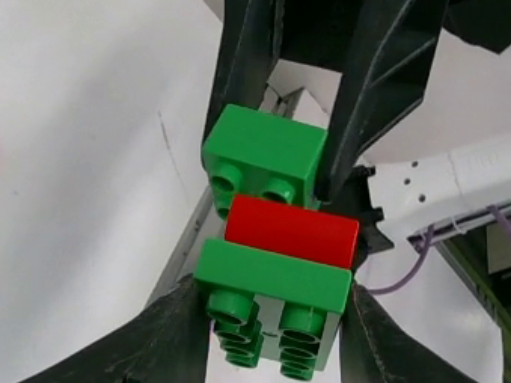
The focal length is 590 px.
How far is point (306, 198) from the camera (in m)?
0.172
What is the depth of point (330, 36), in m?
0.231
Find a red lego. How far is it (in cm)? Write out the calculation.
Pixel: (264, 225)
Edges: (228, 217), (354, 245)
Span in pixels = sqrt((354 - 228)^2 + (245 - 217)^2) = 129 px
True span: about 3.2 cm
Distance = focal length * true span / span in pixels = 590 * 3.2 / 129 = 14.6 cm
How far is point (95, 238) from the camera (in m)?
0.488
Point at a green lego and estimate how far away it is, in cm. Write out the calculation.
Pixel: (258, 154)
Edges: (204, 157), (316, 171)
Span in pixels = sqrt((316 - 204)^2 + (171 - 157)^2) = 113 px
True span: about 3.3 cm
Distance = focal length * true span / span in pixels = 590 * 3.3 / 113 = 17.2 cm
